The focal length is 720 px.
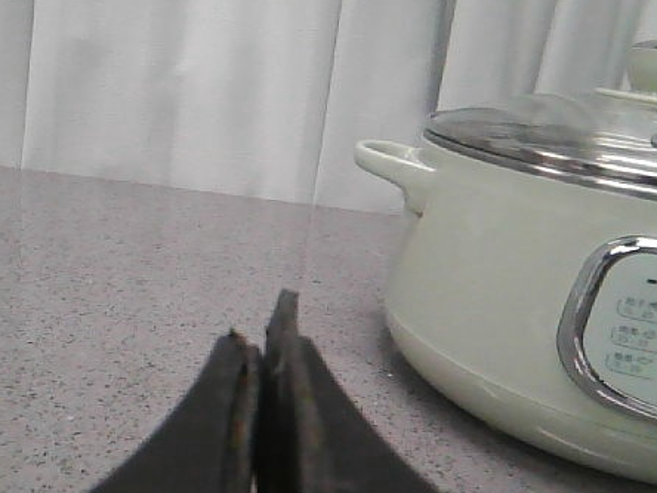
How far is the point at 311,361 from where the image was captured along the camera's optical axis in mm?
113

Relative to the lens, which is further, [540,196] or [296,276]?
[296,276]

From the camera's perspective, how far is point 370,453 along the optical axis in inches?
3.30

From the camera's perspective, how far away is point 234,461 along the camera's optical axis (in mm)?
86

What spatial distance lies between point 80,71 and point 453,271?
0.527 metres

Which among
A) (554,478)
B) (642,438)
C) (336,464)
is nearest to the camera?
(336,464)

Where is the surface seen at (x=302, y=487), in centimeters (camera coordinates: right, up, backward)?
(-0.3, -2.5, -7.7)

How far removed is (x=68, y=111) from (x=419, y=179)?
1.643 ft

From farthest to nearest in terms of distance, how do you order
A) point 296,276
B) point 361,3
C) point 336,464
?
point 361,3
point 296,276
point 336,464

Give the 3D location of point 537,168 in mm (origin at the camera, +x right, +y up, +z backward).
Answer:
(89, 34, -317)

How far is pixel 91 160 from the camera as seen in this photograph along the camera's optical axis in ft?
2.504

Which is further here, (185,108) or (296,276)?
(185,108)

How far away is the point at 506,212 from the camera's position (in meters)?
0.327

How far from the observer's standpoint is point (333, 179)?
2.610ft

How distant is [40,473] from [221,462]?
23.1 centimetres

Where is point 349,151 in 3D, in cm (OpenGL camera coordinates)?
(2.3, 10.3, -78.6)

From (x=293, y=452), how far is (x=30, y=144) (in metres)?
0.741

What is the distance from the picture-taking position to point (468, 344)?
34.4 cm

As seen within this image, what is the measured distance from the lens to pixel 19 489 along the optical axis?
0.267 m

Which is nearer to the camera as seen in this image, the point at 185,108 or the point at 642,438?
the point at 642,438

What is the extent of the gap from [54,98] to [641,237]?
616 millimetres

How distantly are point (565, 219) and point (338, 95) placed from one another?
48.5 cm

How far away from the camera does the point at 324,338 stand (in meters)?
0.444
